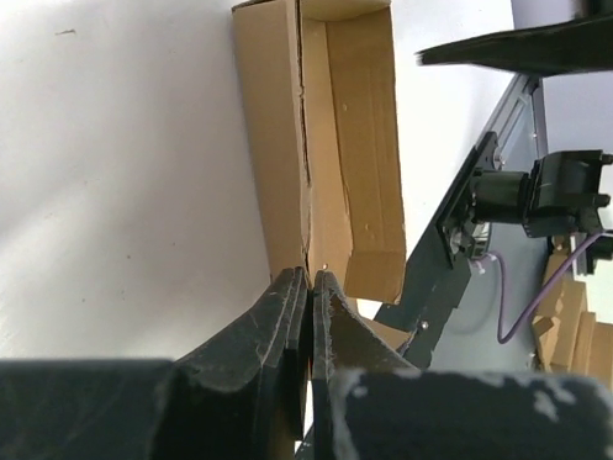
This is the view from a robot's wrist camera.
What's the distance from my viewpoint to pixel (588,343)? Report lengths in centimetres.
Looks like 115.2 centimetres.
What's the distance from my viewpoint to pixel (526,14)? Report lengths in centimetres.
Looks like 68.1 centimetres.
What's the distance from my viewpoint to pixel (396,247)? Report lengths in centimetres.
Looks like 35.8 centimetres.
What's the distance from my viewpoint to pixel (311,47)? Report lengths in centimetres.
Looks like 31.5 centimetres.
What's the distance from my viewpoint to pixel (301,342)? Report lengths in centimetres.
Looks like 10.5 centimetres.
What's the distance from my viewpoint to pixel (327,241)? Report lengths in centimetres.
Looks like 35.3 centimetres.
